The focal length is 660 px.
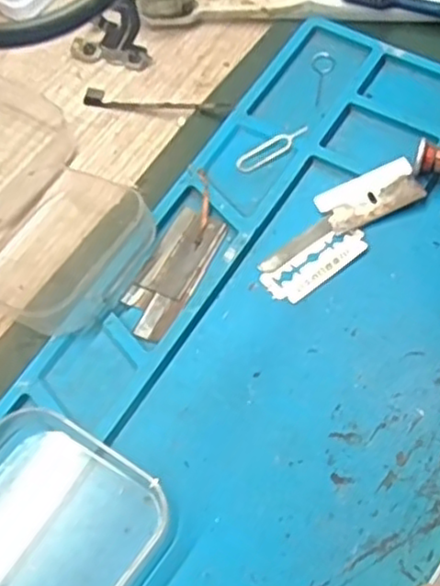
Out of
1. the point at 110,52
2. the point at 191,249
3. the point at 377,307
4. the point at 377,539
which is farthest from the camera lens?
the point at 110,52

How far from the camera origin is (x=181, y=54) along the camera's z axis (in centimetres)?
33.0

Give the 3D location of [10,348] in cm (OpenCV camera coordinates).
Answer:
(-7.5, 2.2, 25.8)

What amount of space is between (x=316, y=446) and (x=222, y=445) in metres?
0.03

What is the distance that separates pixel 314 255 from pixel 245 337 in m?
0.04

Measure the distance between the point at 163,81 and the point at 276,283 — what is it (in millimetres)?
121

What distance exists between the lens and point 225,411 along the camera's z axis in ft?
0.75

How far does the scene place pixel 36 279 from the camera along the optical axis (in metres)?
0.27

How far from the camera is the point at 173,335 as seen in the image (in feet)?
0.80

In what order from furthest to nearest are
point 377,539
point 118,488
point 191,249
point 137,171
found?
point 137,171, point 191,249, point 118,488, point 377,539

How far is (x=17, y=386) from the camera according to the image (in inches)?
9.46

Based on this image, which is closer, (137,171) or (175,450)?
(175,450)

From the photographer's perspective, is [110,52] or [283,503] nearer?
[283,503]

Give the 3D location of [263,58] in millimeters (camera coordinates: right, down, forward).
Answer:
(22, -102, 319)

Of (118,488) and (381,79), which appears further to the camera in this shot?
(381,79)

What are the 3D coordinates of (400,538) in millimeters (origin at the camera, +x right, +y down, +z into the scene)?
(57, 78, 195)

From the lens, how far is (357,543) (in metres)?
0.20

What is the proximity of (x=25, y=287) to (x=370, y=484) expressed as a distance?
15.1 cm

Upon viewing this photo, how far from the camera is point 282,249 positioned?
0.850ft

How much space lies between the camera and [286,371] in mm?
233

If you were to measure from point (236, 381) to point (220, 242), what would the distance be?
0.06 m

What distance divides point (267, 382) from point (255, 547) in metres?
0.06

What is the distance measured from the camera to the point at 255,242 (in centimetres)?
26.3
